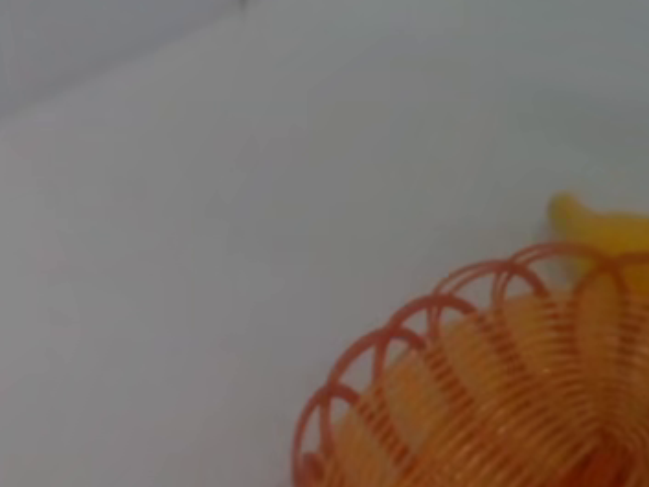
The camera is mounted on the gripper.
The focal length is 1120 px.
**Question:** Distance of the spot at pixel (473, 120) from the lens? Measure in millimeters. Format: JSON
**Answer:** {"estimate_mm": 593}

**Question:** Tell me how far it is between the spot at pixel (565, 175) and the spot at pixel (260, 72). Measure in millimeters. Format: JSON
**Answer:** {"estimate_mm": 200}

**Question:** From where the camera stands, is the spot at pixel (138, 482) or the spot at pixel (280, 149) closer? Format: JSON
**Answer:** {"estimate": "spot at pixel (138, 482)"}

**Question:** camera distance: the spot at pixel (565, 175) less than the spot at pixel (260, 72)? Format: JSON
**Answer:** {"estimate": true}

